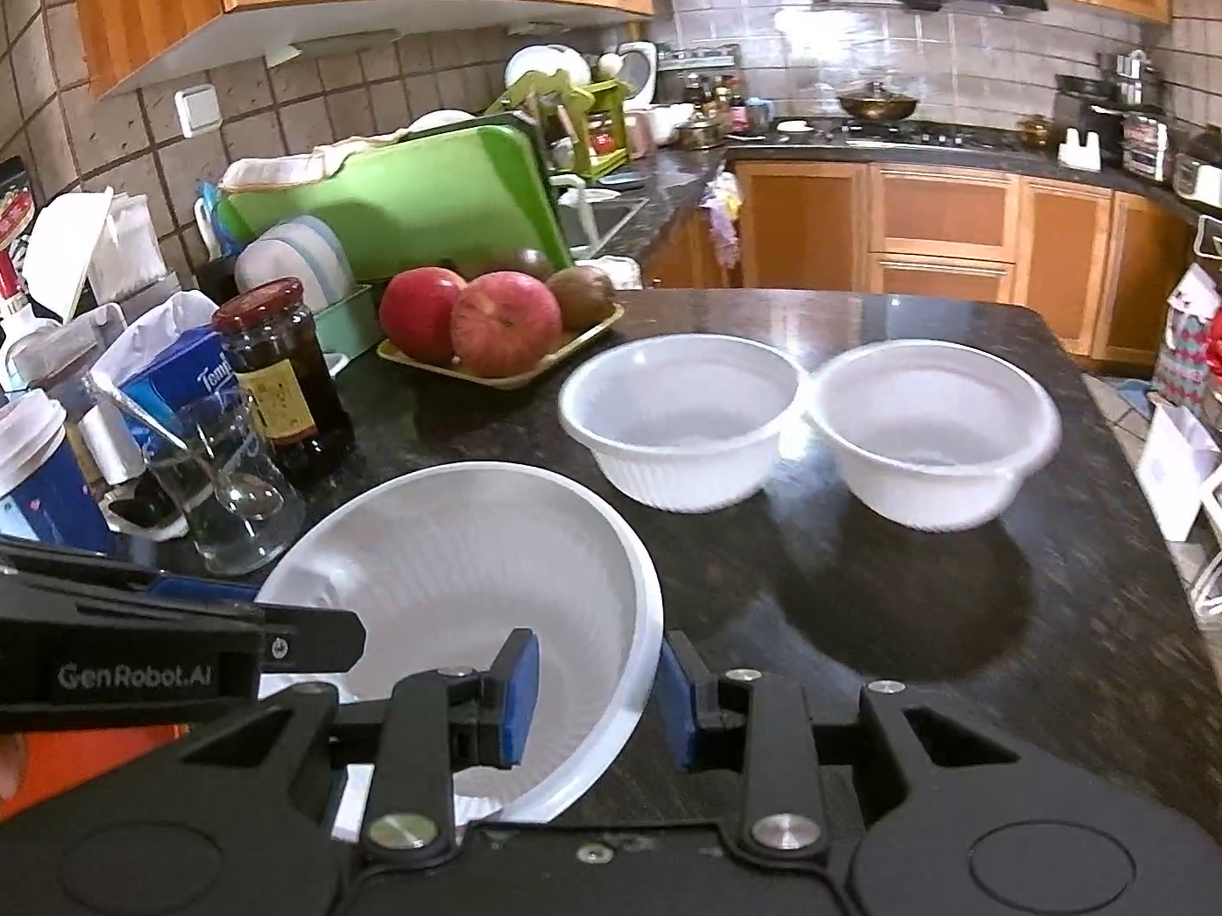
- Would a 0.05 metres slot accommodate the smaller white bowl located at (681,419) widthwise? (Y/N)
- N.
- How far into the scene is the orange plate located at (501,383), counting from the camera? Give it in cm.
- Its depth is about 47.7 centimetres.
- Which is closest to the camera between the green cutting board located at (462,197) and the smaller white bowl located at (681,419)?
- The smaller white bowl is in front.
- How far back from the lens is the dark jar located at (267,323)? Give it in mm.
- I'd estimate 377 millimetres.
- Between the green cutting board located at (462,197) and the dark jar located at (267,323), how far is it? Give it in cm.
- I get 29.5 centimetres.
